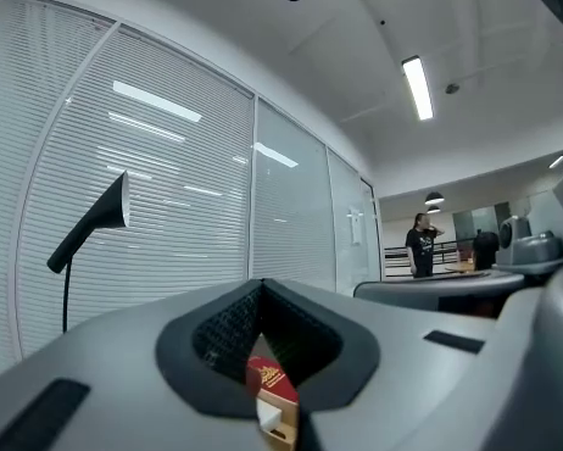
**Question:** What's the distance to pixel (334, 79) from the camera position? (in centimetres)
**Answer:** 205.4 cm or so.

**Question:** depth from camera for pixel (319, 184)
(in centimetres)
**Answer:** It's about 166.3 cm away.

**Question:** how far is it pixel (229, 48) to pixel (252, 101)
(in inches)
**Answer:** 20.1 in

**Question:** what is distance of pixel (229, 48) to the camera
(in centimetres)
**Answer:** Roughly 96.8 cm.

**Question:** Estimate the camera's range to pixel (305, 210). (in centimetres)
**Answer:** I'd estimate 143.6 cm.

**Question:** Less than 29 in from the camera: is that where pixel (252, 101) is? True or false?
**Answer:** False.

